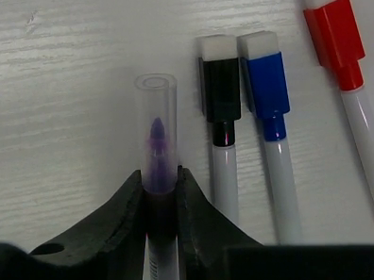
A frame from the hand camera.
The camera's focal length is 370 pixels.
How far should you strafe to line up with the purple-tipped pen at (158, 147)? 0.001 m to the left
Please report the distance between the lens and the purple-tipped pen at (158, 147). around 0.132 m
